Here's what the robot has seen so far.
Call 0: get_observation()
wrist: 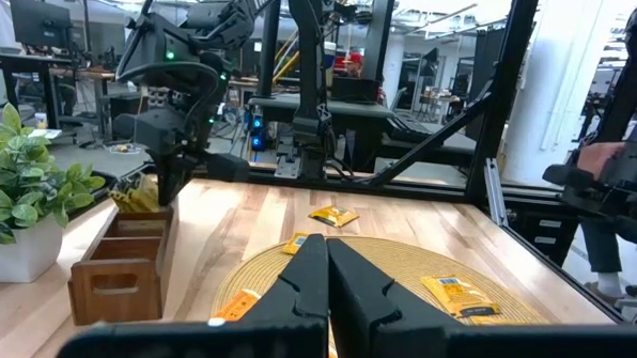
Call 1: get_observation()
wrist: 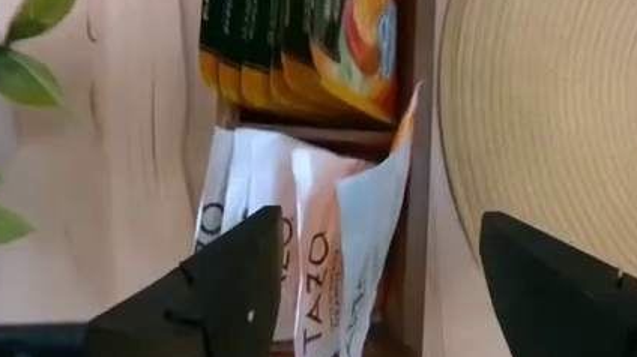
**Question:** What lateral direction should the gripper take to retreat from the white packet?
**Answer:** Right

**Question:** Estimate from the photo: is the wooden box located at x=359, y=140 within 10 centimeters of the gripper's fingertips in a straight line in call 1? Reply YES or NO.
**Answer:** YES

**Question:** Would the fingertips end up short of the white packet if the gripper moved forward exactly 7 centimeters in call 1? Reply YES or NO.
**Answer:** NO

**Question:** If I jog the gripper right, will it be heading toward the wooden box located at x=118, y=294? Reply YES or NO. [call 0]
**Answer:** NO

